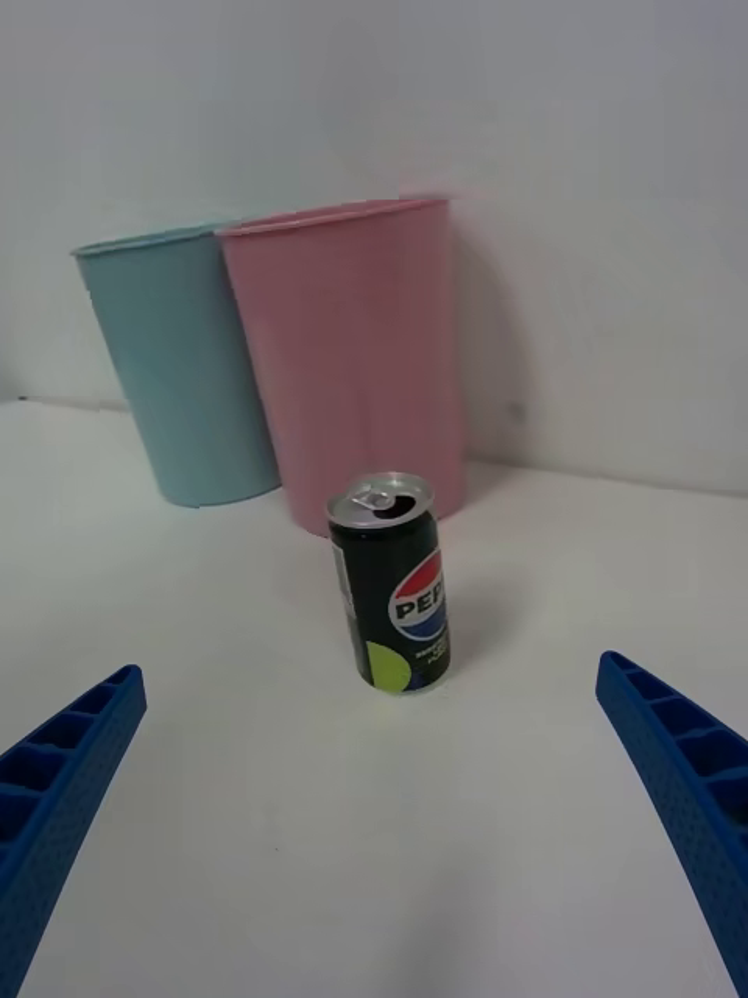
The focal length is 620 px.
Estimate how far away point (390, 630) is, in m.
0.295
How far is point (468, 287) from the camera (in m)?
0.485
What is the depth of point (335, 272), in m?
0.365
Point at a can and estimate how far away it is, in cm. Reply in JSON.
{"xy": [385, 546], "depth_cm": 27.3}
